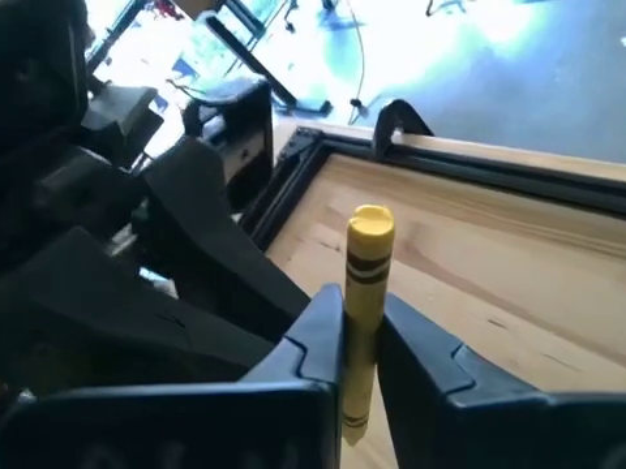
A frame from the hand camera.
farther object (the yellow crayon at x=368, y=282 | the spot at x=184, y=64) - The spot at x=184, y=64.
lens-to-spot at x=304, y=323 distance - 8 centimeters.
true distance the yellow crayon at x=368, y=282 to the spot at x=583, y=54 - 177 centimeters.
the spot at x=257, y=99 camera depth - 17 centimeters.
